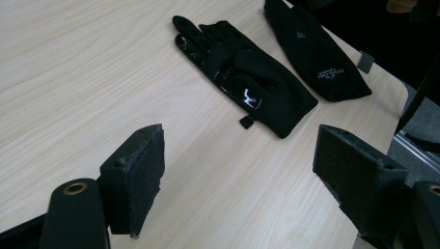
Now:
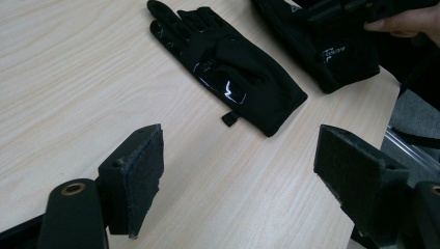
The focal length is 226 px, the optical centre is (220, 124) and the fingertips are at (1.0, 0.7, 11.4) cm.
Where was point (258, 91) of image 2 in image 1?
[273, 97]
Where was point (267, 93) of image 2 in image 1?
[280, 99]
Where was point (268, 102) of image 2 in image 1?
[281, 107]
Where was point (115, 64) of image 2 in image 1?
[146, 73]
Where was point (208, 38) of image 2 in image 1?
[226, 49]
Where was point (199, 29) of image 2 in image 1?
[219, 41]
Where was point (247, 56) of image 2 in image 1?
[262, 65]
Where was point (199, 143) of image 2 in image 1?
[220, 143]
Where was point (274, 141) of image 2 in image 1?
[287, 142]
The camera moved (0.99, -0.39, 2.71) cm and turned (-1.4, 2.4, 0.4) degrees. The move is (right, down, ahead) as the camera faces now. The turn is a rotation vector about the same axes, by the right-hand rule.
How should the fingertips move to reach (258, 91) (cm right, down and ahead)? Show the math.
Same point in image 1: (273, 97)
Lens distortion: small
Without the rotation = (273, 97) rotated by (1.4, -2.4, -0.4) degrees = (263, 91)
Shift in x = 263 - 258 = 5 px, too small to triangulate
Depth ~ 25.3 cm
Right of the camera = (x - centre x) * depth / focal length = (258 - 220) * 25.3 / 226 = 4.3 cm
Down from the camera = (y - centre y) * depth / focal length = (91 - 124) * 25.3 / 226 = -3.7 cm
From the fingertips = (right, down, depth) - fingertips = (4.3, -3.7, 25.3) - (1.0, 0.7, 11.4) = (3.3, -4.4, 13.9) cm
If I closed now, would that point be between the fingertips? no
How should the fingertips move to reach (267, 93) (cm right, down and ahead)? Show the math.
Same point in image 1: (280, 99)
Lens distortion: small
Without the rotation = (280, 99) rotated by (1.4, -2.4, -0.4) degrees = (270, 93)
Shift in x = 270 - 267 = 3 px, too small to triangulate
Depth ~ 25.4 cm
Right of the camera = (x - centre x) * depth / focal length = (267 - 220) * 25.4 / 226 = 5.3 cm
Down from the camera = (y - centre y) * depth / focal length = (93 - 124) * 25.4 / 226 = -3.5 cm
From the fingertips = (right, down, depth) - fingertips = (5.3, -3.5, 25.4) - (1.0, 0.7, 11.4) = (4.3, -4.2, 14.0) cm
If I closed now, would that point be between the fingertips? no
